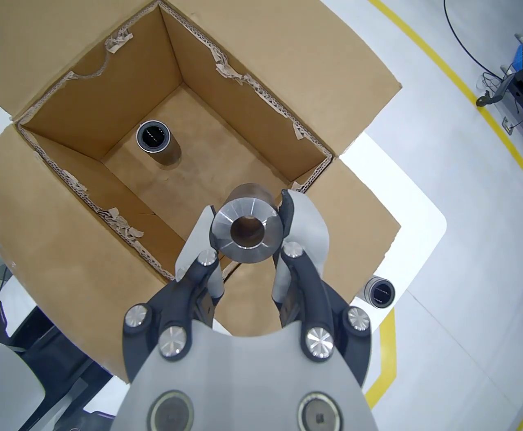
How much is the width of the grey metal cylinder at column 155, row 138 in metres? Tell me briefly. About 0.049 metres.
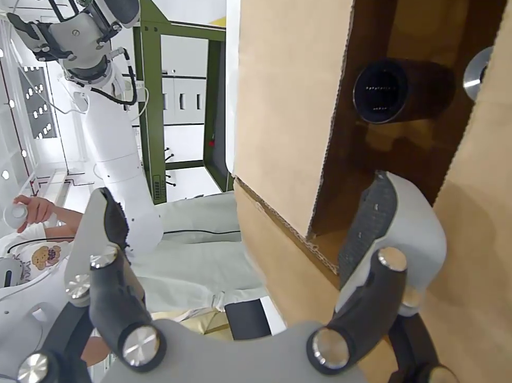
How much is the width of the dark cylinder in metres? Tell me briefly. About 0.047 metres.
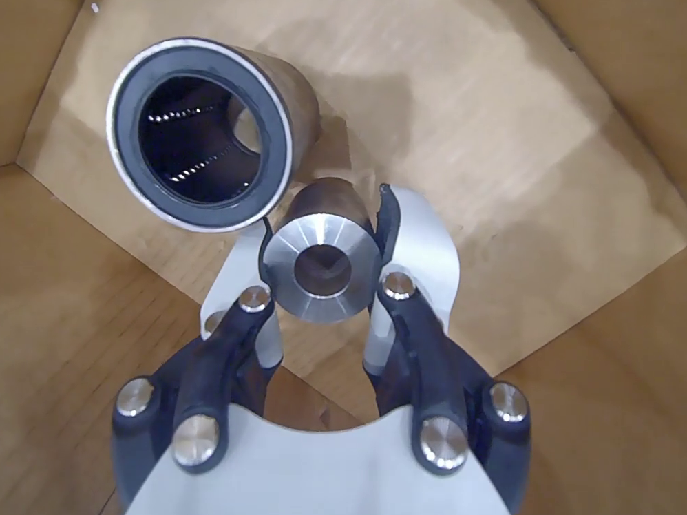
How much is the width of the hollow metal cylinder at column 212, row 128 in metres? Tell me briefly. About 0.048 metres.
